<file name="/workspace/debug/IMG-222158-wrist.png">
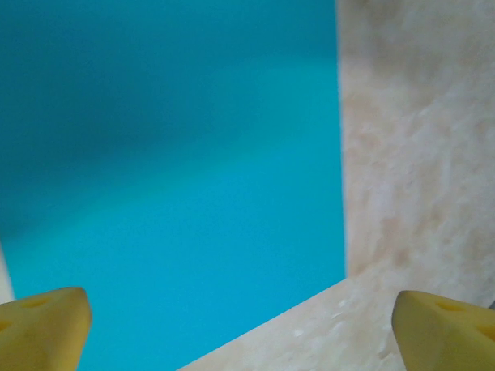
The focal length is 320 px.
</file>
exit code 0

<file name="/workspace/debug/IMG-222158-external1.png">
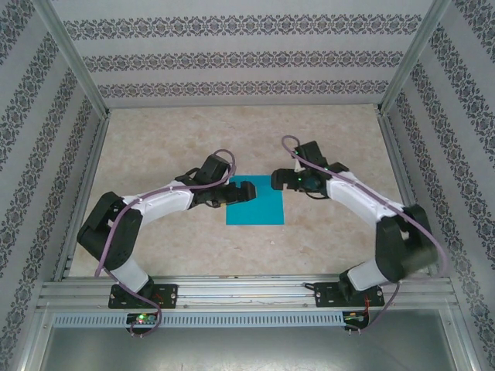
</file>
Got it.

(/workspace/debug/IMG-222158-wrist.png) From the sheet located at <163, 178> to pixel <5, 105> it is 6.5 cm.
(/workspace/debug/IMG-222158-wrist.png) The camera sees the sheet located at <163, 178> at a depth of 14.7 cm.
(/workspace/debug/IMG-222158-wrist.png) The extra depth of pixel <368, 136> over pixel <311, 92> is 4.0 cm.
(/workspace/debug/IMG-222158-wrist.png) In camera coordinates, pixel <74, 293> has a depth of 8.6 cm.
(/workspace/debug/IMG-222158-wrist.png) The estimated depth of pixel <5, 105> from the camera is 10.9 cm.
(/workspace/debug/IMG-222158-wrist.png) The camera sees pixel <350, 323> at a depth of 24.9 cm.
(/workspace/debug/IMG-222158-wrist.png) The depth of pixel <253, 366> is 19.2 cm.
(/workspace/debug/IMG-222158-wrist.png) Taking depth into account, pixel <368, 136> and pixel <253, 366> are 17.7 cm apart.
